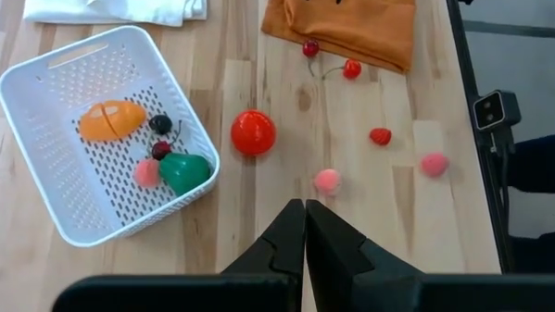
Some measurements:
does the camera sit more than 17 cm from the point at x=479, y=212
Answer:
yes
Guess how far the point at x=107, y=65 is from the lens. Answer in cm.
Answer:
34 cm
When you look at this picture and think about how far things are from the camera, which would you say is nearer, the point at x=399, y=71 or the point at x=546, y=210?
Answer:
the point at x=399, y=71
The point at x=391, y=54 is how far from the camera (cm)?
Answer:
44 cm
camera to the point at x=414, y=193 distance pls
Answer in cm.
Answer:
39 cm
Give the depth of the point at x=380, y=115 relative to the camera. Answer in cm.
Answer:
42 cm
